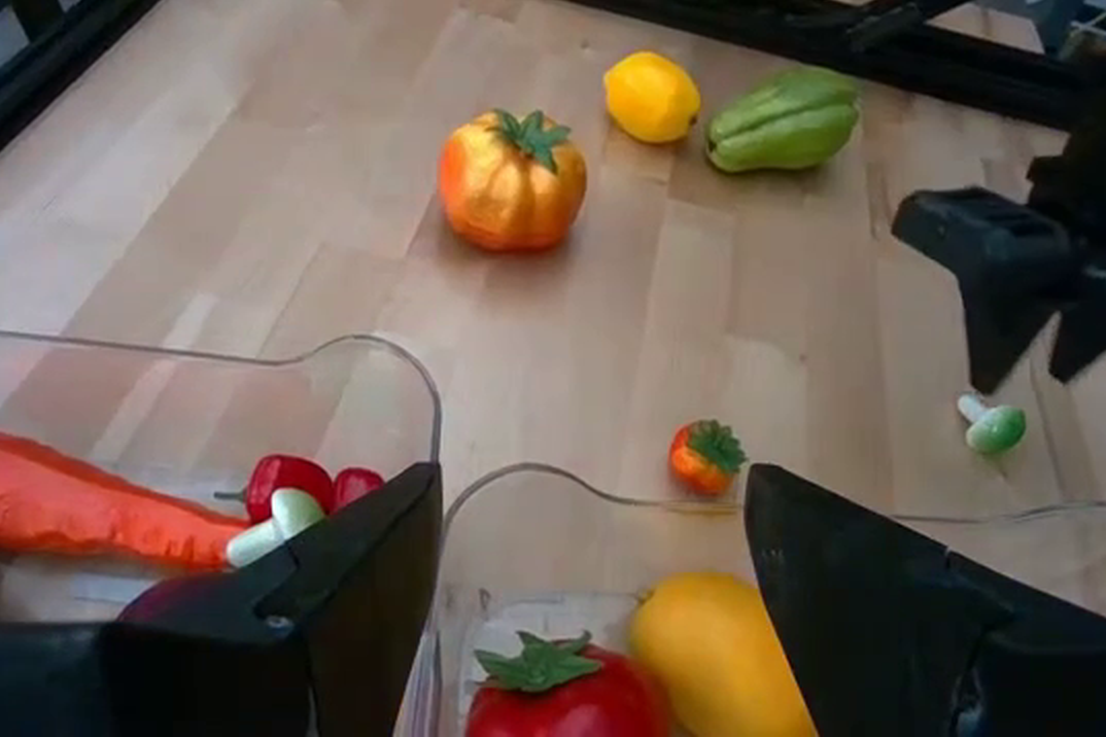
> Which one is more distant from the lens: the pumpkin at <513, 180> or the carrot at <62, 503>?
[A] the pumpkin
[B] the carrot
A
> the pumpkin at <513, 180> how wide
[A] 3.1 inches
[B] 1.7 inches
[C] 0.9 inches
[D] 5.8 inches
A
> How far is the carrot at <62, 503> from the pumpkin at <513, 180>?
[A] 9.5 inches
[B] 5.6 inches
A
